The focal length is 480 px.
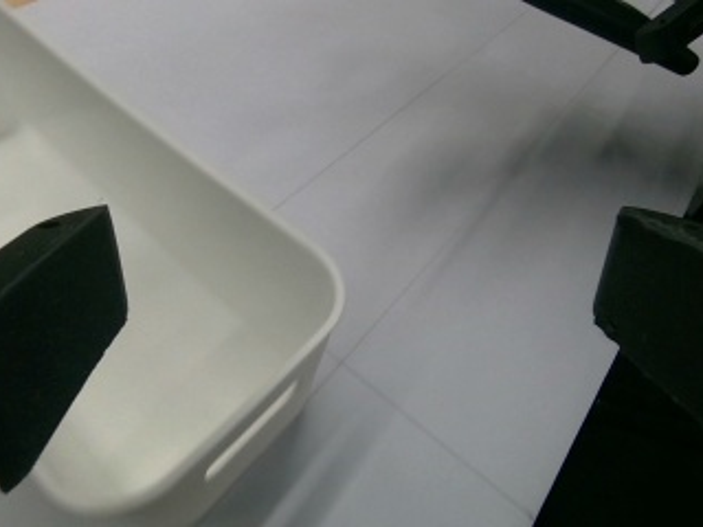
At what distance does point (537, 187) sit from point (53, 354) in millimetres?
324

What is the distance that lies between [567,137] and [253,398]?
0.34m

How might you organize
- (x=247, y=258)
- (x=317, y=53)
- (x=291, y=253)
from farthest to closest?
(x=317, y=53), (x=247, y=258), (x=291, y=253)

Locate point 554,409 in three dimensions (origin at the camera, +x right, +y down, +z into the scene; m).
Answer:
(0.101, 0.073, 0.241)

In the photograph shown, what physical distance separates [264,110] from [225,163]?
0.199 feet

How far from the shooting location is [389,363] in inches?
9.54

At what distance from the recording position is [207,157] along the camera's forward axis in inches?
12.13

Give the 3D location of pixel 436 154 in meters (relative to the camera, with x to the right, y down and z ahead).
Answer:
(0.059, -0.077, 0.340)

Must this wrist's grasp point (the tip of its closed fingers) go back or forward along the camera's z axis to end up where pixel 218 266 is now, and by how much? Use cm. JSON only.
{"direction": "forward", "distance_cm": 11.6}

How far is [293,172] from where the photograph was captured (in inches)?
12.20

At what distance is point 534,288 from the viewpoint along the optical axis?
0.28 metres

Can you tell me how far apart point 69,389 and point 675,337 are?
0.10 meters

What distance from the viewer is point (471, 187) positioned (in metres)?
0.33

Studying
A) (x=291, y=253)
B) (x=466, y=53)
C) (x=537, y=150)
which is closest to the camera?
(x=291, y=253)

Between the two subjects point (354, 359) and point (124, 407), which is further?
point (354, 359)

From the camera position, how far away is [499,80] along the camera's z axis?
406 mm

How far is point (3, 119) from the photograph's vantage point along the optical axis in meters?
0.28

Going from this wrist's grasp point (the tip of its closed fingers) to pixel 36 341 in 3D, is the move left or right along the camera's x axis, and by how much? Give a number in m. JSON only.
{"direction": "left", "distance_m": 0.043}

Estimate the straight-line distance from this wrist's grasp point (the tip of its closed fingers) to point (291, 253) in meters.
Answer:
0.06

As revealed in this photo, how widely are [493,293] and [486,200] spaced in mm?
73

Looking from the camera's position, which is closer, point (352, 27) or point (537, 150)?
point (537, 150)

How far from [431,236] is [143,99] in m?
0.22

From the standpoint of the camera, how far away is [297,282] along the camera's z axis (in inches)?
6.83

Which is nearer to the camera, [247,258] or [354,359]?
[247,258]

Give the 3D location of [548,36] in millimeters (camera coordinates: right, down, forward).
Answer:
(187, -217, 461)

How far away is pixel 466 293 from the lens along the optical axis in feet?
0.90

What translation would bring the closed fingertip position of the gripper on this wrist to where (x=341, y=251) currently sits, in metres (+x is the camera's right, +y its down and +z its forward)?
(-0.006, -0.002, 0.171)
